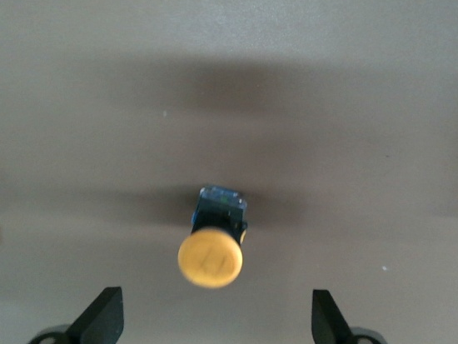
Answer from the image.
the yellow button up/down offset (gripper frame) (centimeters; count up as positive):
1.1
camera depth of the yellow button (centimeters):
19.0
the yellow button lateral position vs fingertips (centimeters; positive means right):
-0.7
